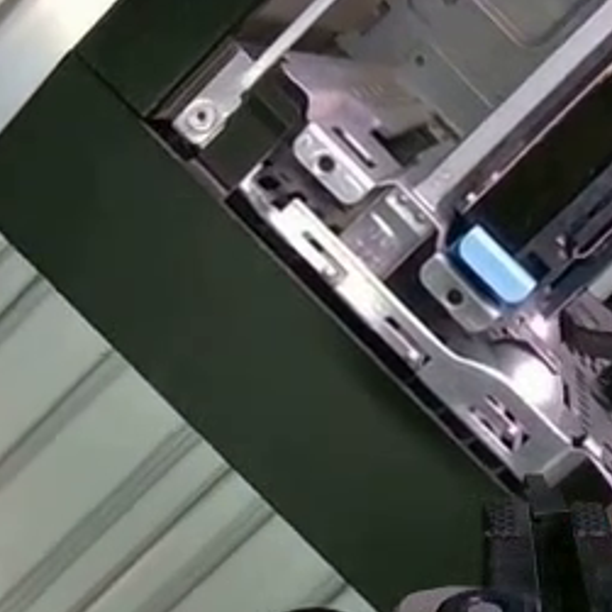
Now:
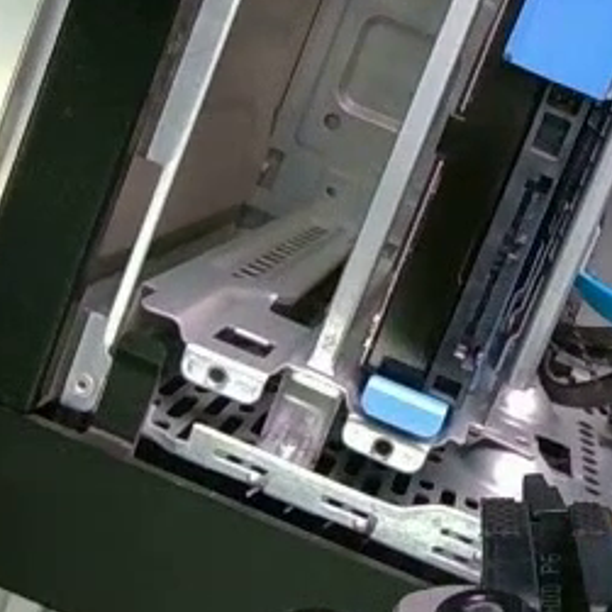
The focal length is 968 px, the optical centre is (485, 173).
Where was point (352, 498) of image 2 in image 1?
[414, 328]
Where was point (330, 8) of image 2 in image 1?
out of view
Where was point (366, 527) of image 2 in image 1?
[417, 362]
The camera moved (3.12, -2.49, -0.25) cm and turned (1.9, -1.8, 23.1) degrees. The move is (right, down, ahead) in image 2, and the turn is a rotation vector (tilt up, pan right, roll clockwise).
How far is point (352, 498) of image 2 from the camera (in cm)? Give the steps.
In image 1: (414, 328)
Lens distortion: small
With the camera's turn undone = (414, 328) rotated by (-1.9, 1.8, -23.1) degrees = (517, 370)
Disparity in x = 517 − 352 = 165 px
Pixels from centre = 517 − 485 = 32 px
Depth = (focal length × move right − pixels from centre × move ahead) / disparity = (968 × 3.12 − 32 × (-0.25)) / 165 = (3020.16 − (-8)) / 165 = 3028.16 / 165 = 18.4 cm
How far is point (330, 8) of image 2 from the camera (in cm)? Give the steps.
In image 1: out of view, so can't triangulate
Depth by eye ≈ 33.8 cm
